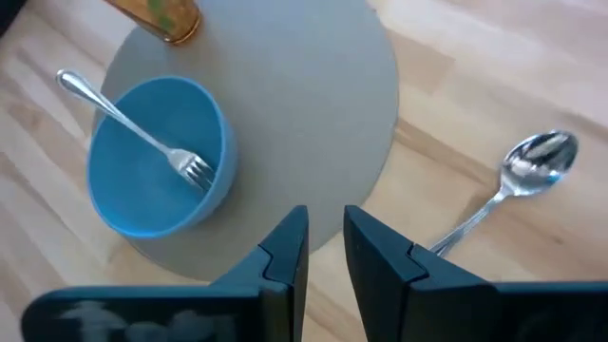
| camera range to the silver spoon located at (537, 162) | 0.242m |
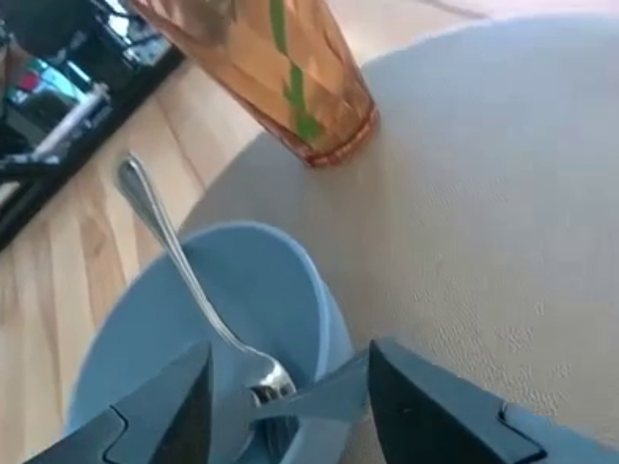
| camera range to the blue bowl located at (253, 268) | 0.256m |
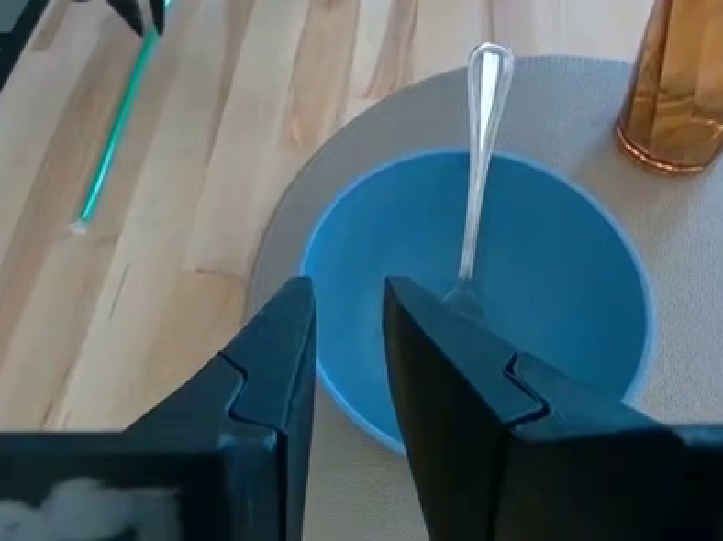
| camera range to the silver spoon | 0.290m |
